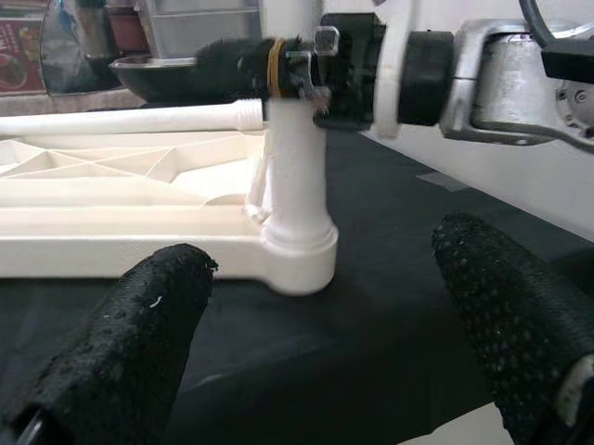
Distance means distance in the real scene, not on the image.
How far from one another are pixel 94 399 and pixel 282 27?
184 mm

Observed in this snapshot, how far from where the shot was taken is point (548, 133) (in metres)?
0.166

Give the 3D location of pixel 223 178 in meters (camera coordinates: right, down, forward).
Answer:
(-0.092, -0.050, 0.445)

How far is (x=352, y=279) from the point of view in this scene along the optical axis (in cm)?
27.3

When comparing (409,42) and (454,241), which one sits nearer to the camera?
(454,241)

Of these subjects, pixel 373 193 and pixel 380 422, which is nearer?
pixel 380 422

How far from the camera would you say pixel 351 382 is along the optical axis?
235 millimetres

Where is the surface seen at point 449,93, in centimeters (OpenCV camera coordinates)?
(7.0, -6.0, 17.7)

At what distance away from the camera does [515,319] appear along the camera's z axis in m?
0.067

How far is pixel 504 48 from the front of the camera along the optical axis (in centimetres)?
16.6

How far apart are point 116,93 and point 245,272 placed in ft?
3.324

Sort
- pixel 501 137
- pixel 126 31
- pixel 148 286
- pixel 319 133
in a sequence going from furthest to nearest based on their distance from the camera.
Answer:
pixel 126 31, pixel 319 133, pixel 501 137, pixel 148 286

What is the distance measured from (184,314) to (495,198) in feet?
1.285

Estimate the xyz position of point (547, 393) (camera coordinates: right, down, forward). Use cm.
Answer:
(3.9, 2.8, 5.9)

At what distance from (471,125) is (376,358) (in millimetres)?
149

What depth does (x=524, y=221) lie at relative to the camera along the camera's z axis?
0.349 metres

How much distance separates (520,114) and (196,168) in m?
0.391

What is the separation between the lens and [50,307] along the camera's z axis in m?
0.253

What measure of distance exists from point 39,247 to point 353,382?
244mm

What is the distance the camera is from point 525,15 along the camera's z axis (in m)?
0.161

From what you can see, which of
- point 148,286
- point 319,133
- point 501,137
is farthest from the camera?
point 319,133

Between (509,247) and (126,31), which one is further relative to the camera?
(126,31)

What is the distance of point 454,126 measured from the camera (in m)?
0.182
